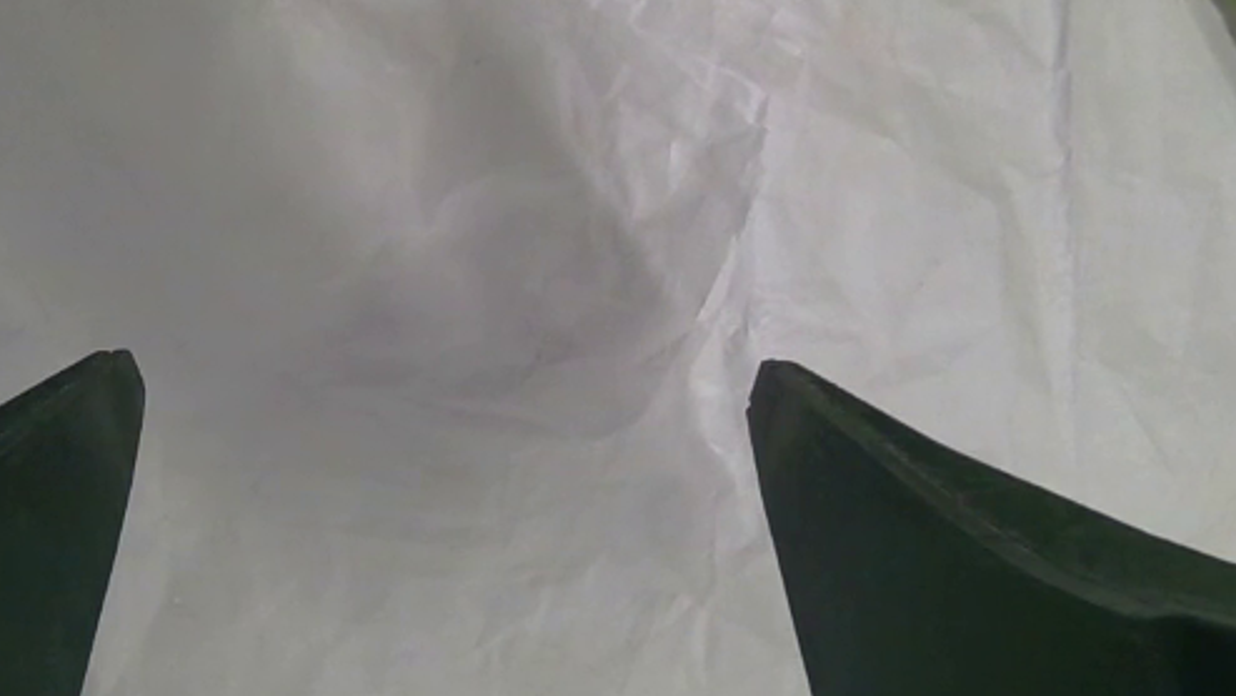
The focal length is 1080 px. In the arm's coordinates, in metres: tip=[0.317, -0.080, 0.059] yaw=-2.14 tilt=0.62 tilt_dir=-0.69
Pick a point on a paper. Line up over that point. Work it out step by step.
Paper: pixel (449, 28)
Spot straight below the gripper: (432, 285)
Gap right in the image ≈ 0.002 m
Gap up in the image ≈ 0.045 m
Image right, in the arm's axes = (cos(yaw), sin(yaw)) = (cos(-2.14), sin(-2.14)) = (-0.539, -0.842)
Image up, in the arm's axes = (-sin(yaw), cos(yaw)) = (0.842, -0.539)
Move = gap right × image right + gap up × image up = 0.002 × (-0.539, -0.842) + 0.045 × (0.842, -0.539) = (0.037, -0.026) m
Target = tip + move = (0.317, -0.080) + (0.037, -0.026) = (0.354, -0.106) m
Length of the move = √(0.037² + (-0.026)²) = 0.045 m
Lined up to begin with (within 0.02 m)? 0.045 ≥ 0.02, so no
